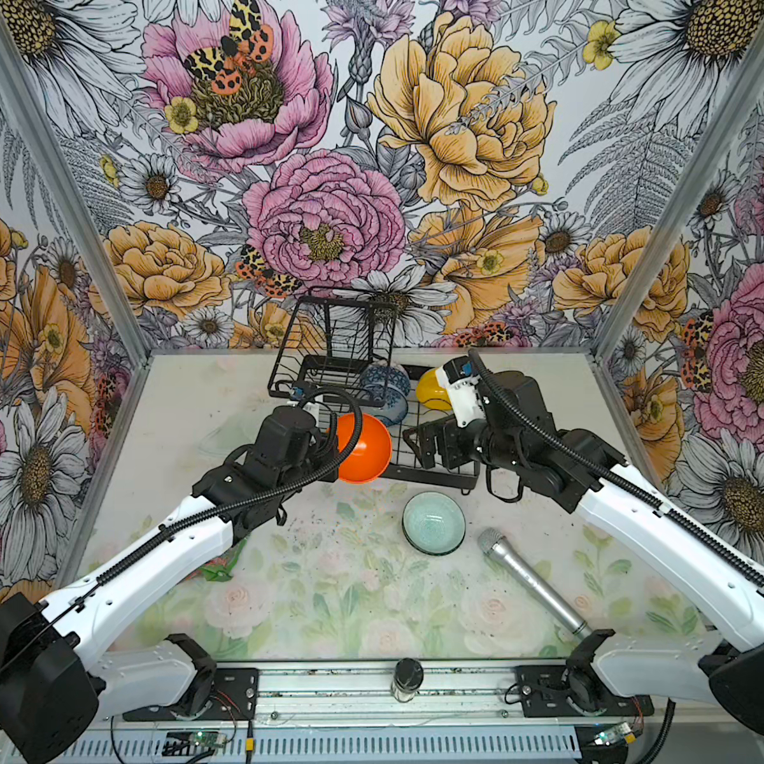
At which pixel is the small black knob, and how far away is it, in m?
(408, 672), 0.686 m
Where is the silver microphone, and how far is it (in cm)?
(493, 540), 88.0 cm
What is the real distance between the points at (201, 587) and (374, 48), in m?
0.96
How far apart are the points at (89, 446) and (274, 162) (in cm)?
70.5
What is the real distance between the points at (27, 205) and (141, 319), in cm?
38.8
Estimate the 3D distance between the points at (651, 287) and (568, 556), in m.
0.63
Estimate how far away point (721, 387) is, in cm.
88.6
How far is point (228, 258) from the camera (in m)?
1.08
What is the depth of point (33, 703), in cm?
39.7
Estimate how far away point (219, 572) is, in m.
0.83
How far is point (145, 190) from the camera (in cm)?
95.1
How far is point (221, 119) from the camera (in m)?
0.86
